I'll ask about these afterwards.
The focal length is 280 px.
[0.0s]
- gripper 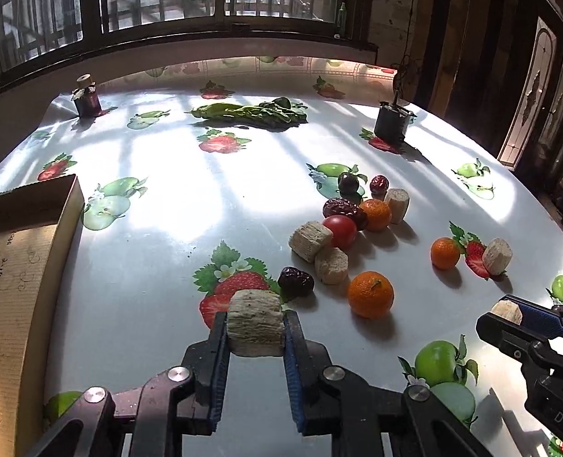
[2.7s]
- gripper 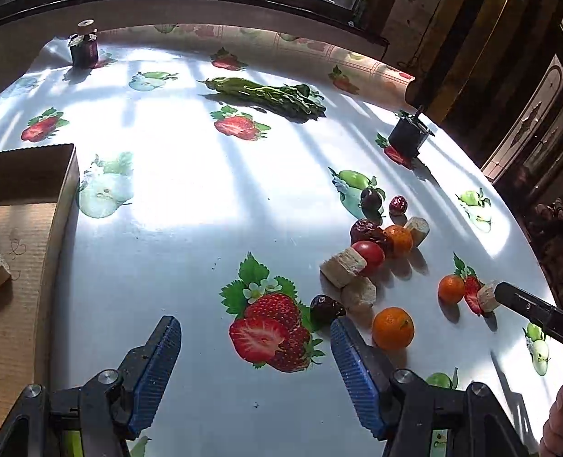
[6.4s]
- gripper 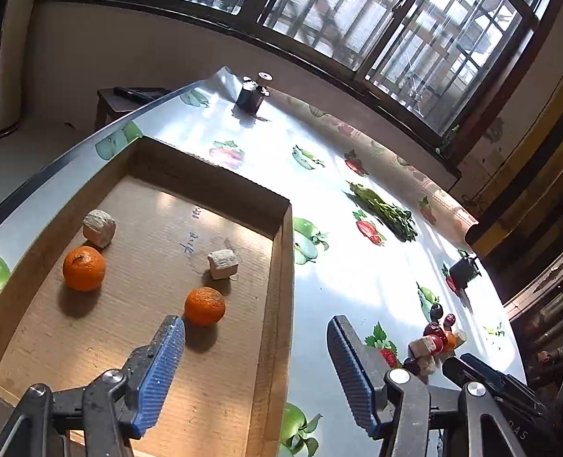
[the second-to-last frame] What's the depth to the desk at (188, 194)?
It's 24.2 centimetres away.

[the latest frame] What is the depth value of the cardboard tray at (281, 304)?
About 24.1 centimetres.

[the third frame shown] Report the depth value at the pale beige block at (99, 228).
Somewhere near 19.5 centimetres.

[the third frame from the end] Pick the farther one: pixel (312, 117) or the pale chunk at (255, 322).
Probably pixel (312, 117).

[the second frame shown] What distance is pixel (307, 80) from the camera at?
I'd say 54.1 centimetres.

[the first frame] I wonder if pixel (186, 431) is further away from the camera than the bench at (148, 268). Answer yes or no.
No

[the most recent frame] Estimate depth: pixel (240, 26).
Maybe 111.0 centimetres.

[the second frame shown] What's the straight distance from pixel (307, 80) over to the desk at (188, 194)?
Close to 43.9 centimetres.

